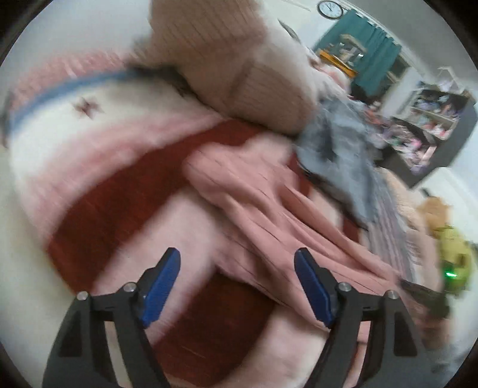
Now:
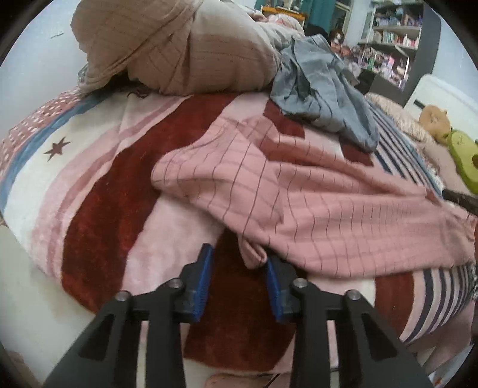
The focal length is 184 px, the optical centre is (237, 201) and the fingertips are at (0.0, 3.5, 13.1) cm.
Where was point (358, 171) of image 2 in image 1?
[347, 244]
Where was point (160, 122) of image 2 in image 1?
[191, 134]
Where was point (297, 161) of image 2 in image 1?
[298, 217]
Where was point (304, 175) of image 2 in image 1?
[303, 232]
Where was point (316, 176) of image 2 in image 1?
[311, 237]
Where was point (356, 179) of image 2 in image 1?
[343, 250]
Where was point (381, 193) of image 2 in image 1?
[361, 269]
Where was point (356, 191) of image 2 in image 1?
[340, 261]
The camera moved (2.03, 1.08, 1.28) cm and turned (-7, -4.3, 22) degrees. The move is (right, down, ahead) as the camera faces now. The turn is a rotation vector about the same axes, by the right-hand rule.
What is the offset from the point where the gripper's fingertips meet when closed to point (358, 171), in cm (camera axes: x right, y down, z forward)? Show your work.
In image 1: (347, 244)
Lens distortion: large, but it mostly cancels out here
With the camera's turn undone = (347, 244) rotated by (7, 4.3, -22) degrees = (370, 174)
Shift in x = 370 − 358 = 12 px
Pixels from centre = 370 − 237 = 133 px
Depth = (focal length × move right − pixels from centre × move ahead) / shift = (184 × 2.03 − 133 × 1.28) / 12 = (373.52 − 170.24) / 12 = 203.28 / 12 = 16.9 cm
Right of the camera ≈ 13.3 cm
Down from the camera ≈ -3.3 cm
From the fingertips = (right, down, depth) − fingertips = (13.3, -3.3, 16.9) − (0.0, 3.5, 13.1) = (13.3, -6.8, 3.8) cm
Would the fingertips close on that exact spot? no
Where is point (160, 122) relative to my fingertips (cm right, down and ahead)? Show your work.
In image 1: (191, 134)
Lens distortion: too large to triangulate
Depth ≈ 21.4 cm
Right of the camera ≈ -10.3 cm
Down from the camera ≈ -10.5 cm
From the fingertips = (right, down, depth) − fingertips = (-10.3, -10.5, 21.4) − (0.0, 3.5, 13.1) = (-10.3, -14.0, 8.3) cm
Would the fingertips close on that exact spot? no
